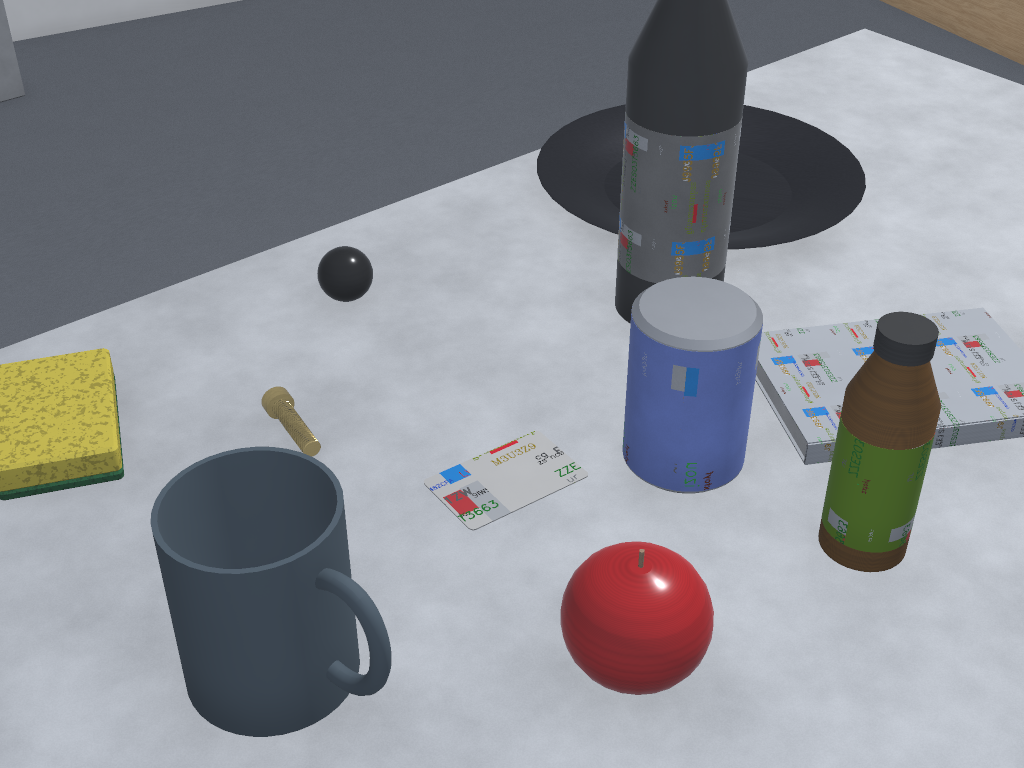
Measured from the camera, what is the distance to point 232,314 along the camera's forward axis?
3.056 feet

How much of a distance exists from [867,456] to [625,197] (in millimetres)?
279

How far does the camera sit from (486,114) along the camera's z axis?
304.0 cm

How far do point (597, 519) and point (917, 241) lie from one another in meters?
0.416

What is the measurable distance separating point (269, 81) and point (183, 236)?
0.760 metres

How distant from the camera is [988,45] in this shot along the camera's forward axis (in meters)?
3.355

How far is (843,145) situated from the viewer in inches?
43.30

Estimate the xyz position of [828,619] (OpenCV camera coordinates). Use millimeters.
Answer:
(168, 125, 693)

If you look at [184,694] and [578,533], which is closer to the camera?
[184,694]

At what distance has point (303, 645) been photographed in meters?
0.604

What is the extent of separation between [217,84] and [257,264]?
7.686 feet

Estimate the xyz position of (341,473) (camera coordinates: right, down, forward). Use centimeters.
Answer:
(-10.3, 5.4, 79.0)

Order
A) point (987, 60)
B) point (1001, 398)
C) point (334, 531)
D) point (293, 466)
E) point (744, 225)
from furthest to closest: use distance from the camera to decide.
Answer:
point (987, 60), point (744, 225), point (1001, 398), point (293, 466), point (334, 531)

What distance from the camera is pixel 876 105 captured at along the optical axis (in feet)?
3.998

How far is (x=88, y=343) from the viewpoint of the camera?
35.51 inches

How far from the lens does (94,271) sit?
2.475 metres

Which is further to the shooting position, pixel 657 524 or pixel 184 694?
pixel 657 524
